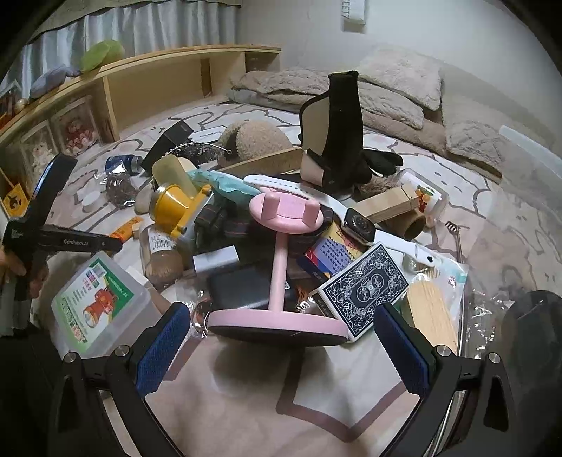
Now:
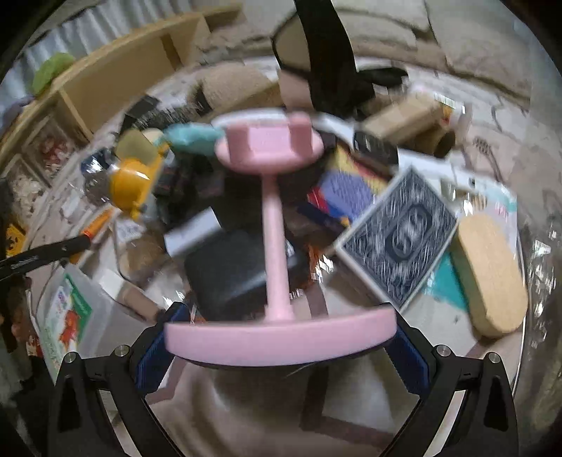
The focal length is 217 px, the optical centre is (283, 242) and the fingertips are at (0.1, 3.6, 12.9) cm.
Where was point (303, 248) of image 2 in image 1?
[296, 287]
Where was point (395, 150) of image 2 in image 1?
[374, 229]
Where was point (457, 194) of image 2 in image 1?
[417, 265]
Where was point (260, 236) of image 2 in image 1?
[267, 273]
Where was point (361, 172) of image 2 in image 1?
[346, 241]
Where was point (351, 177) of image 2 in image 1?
[337, 244]
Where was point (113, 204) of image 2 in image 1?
[151, 216]
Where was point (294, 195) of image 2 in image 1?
[297, 250]
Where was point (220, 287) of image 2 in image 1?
[233, 302]
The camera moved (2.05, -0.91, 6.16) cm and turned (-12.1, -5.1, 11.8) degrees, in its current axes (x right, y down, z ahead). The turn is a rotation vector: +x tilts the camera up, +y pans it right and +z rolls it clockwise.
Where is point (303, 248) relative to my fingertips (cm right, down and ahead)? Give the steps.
Same point in image 1: (296, 287)
Lens distortion: small
Without the rotation = (296, 287) rotated by (12.1, 5.1, -11.8) degrees = (319, 236)
Parallax in x = 319 - 303 = 16 px
Pixels from centre = 319 - 283 = 36 px
Depth = (focal length * move right - pixels from centre * move ahead) / parallax = (217 * 2.05 - 36 * 6.16) / 16 = (444.85 - 221.76) / 16 = 223.09 / 16 = 13.9 cm
Right of the camera = (x - centre x) * depth / focal length = (303 - 283) * 13.9 / 217 = 1.3 cm
Down from the camera = (y - centre y) * depth / focal length = (248 - 242) * 13.9 / 217 = 0.4 cm
Offset = (right, down, depth) - fingertips = (1.3, 0.4, 13.9) - (0.1, 3.6, 12.9) = (1.2, -3.2, 1.0) cm
Between the fingers? no
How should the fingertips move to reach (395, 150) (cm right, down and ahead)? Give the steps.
Same point in image 1: (374, 229)
Lens distortion: too large to triangulate
Estimated depth ~ 15.7 cm
Right of the camera ~ 9.7 cm
Down from the camera ~ -7.9 cm
Offset = (right, down, depth) - fingertips = (9.7, -7.9, 15.7) - (0.1, 3.6, 12.9) = (9.6, -11.5, 2.8) cm
Between the fingers? no
